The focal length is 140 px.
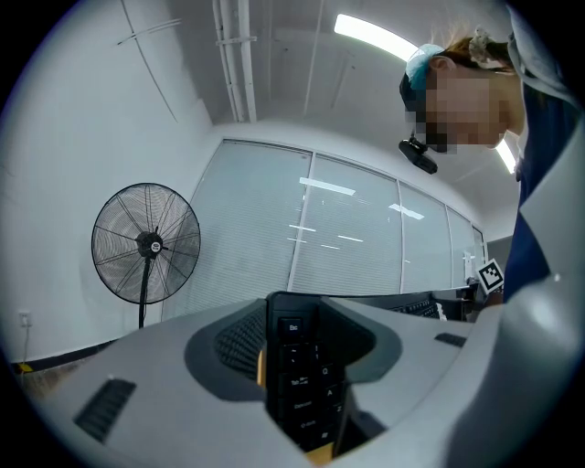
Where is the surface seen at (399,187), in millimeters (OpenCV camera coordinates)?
(1313, -581, 1407)

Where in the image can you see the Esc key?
[295, 326]

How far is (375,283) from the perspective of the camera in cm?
109.3

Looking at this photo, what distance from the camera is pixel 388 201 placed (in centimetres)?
132.8

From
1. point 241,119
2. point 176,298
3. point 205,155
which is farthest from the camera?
point 241,119

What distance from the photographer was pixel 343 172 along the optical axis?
4.441ft

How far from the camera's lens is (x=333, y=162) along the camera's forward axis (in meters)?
1.375

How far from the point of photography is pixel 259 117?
4.749 feet

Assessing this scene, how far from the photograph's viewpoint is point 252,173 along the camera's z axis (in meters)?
1.248

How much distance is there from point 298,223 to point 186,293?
113.1 cm

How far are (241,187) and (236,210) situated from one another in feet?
0.769

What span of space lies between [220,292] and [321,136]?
1.951 metres

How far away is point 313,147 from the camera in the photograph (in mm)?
1391

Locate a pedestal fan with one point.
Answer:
(147, 241)

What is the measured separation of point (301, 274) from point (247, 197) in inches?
31.98

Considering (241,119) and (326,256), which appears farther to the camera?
(241,119)

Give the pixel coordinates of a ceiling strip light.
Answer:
(374, 37)

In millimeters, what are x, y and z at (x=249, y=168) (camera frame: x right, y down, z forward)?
(-432, -658, 1258)

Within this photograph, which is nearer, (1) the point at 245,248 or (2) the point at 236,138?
(1) the point at 245,248

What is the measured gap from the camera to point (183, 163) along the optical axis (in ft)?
3.395
